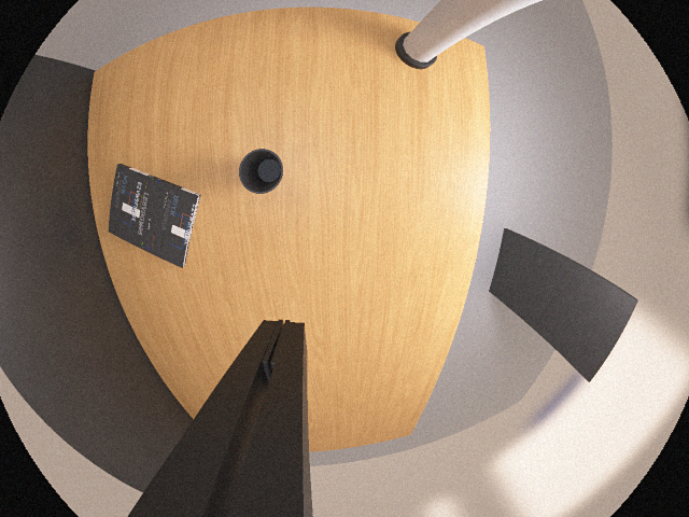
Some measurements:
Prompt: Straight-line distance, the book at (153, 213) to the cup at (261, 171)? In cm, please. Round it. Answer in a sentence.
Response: As the crow flies, the book at (153, 213) to the cup at (261, 171) is 26 centimeters.

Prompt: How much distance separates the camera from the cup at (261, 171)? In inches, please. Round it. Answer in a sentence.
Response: From the lens, the cup at (261, 171) is about 15 inches away.

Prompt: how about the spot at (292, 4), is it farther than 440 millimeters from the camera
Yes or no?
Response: yes

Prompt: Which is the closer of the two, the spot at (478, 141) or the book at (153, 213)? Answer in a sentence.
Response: In the comparison between the spot at (478, 141) and the book at (153, 213), the closer to the camera is the book at (153, 213).

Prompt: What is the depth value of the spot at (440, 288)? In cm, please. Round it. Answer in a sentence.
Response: The camera sees the spot at (440, 288) at a depth of 56 centimeters.

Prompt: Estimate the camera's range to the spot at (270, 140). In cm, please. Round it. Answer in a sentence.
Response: Seen from the camera, the spot at (270, 140) lies at a depth of 37 centimeters.

